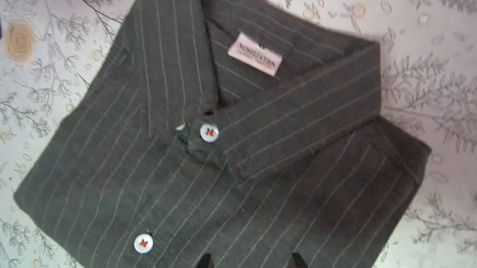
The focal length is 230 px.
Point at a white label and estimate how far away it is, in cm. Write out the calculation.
Pixel: (255, 55)
Edges: (233, 42), (280, 65)
Span in the image = √((280 − 233)² + (65 − 42)²) = 52 px
Actual span ≈ 3.4 cm
Depth = focal length × actual span ÷ span in the image = 230 × 3.4 ÷ 52 = 15.0 cm
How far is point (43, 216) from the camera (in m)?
0.170
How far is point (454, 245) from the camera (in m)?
0.153
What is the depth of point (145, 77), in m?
0.162
